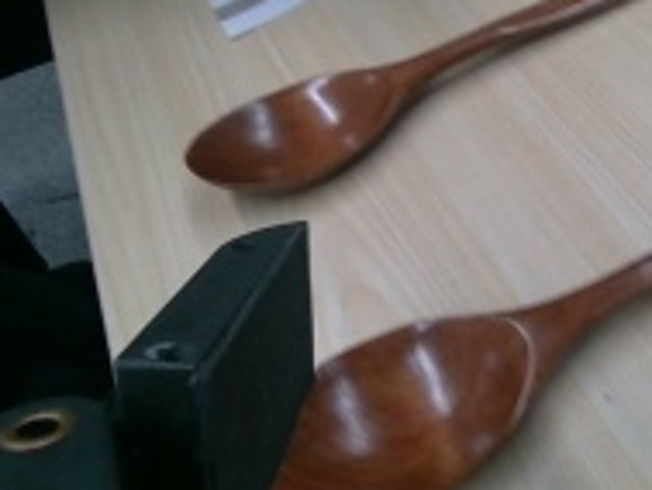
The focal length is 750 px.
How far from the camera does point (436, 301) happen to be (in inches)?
7.56

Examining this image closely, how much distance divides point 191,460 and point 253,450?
0.038 ft

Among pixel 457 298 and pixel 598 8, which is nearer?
pixel 457 298

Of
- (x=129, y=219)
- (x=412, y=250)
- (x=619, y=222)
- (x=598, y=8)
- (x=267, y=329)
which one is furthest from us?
(x=129, y=219)

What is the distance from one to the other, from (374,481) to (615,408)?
54 millimetres

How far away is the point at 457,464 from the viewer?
156mm

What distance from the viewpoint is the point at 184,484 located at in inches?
2.86

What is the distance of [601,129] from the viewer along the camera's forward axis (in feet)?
0.66

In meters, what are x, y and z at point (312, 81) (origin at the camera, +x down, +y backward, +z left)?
(-0.053, -0.245, 0.004)

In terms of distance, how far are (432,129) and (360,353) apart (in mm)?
83

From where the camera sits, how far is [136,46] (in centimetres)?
32.2

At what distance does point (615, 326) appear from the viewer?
6.61 inches

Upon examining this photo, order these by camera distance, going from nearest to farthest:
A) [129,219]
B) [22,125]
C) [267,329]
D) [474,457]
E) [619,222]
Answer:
[267,329]
[474,457]
[619,222]
[129,219]
[22,125]

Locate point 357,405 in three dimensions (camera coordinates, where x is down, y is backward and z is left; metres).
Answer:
(0.036, -0.170, -0.008)

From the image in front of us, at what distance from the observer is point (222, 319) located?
7.9 centimetres

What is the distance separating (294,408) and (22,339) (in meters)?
0.28

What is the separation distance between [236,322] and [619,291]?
113 millimetres

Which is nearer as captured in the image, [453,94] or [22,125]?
[453,94]

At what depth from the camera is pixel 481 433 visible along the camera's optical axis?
6.17 inches

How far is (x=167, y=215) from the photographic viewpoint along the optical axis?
0.25 m

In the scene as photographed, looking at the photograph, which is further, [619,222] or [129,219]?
[129,219]

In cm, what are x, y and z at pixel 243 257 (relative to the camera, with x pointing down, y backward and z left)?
(0.1, -9.3, 0.9)

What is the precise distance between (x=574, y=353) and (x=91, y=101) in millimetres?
219
